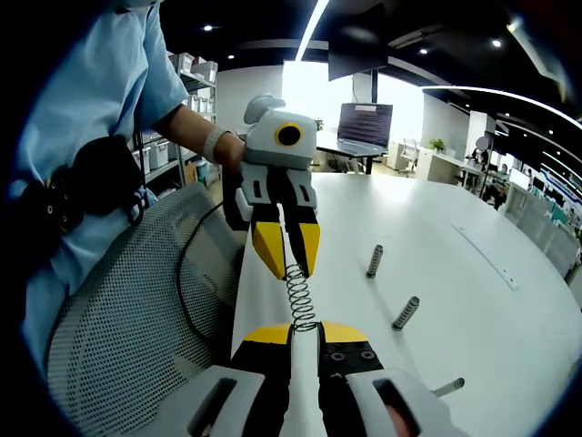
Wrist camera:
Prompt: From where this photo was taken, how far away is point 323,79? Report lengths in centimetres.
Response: about 342 cm

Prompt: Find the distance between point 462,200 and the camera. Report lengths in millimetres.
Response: about 659 mm

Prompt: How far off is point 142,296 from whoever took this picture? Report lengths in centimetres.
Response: about 15 cm

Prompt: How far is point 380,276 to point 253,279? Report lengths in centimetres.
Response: about 21 cm

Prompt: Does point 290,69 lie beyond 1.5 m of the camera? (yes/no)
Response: yes

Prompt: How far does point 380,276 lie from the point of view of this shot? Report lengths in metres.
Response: about 0.30 m

